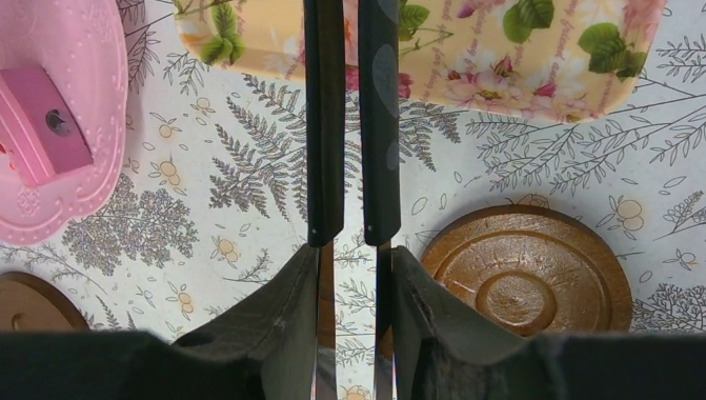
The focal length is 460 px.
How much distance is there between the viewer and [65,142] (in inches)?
10.79

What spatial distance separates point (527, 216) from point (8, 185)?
345 millimetres

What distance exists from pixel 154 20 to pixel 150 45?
1.4cm

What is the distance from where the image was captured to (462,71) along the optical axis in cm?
20.8

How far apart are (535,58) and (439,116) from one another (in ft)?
0.16

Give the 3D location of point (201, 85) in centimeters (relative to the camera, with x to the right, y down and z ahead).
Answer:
(-8.5, -6.4, 25.4)

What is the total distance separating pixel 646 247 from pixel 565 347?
0.22m

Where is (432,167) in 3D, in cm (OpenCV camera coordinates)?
(4.1, -1.6, 23.3)

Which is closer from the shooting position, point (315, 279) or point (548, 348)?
point (548, 348)

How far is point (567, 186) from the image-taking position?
21.7 cm

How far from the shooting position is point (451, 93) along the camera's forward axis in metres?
0.20

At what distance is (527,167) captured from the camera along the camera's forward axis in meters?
0.22

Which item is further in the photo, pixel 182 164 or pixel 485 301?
pixel 182 164

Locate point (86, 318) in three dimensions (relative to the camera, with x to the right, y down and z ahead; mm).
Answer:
(-211, 94, 360)

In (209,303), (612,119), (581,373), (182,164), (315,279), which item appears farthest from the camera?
(209,303)

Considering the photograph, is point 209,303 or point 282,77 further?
point 209,303

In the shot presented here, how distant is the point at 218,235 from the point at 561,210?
20.1 cm

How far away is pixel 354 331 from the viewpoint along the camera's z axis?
11.30 inches

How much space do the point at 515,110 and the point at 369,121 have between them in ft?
0.35

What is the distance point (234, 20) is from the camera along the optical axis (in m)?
0.23

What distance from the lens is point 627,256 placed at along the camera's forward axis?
0.724 feet

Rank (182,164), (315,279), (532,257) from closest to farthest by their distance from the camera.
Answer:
(315,279)
(532,257)
(182,164)

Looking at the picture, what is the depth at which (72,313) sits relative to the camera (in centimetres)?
35.6
